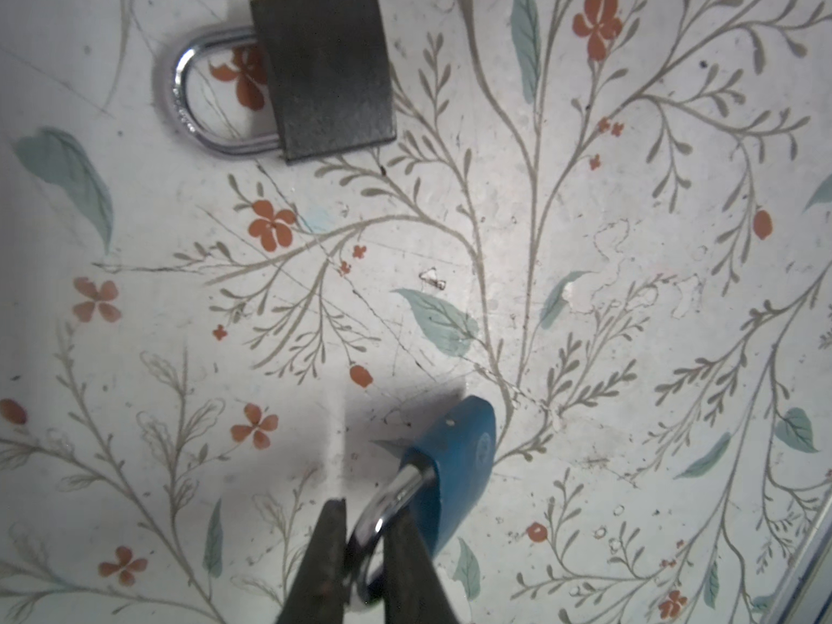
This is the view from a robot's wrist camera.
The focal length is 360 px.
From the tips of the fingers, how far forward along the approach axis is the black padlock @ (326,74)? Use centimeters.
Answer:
3.6 cm
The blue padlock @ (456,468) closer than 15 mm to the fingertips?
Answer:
no
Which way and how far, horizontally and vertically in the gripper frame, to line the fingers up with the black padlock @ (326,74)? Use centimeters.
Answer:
0.8 cm to the left / 9.6 cm up
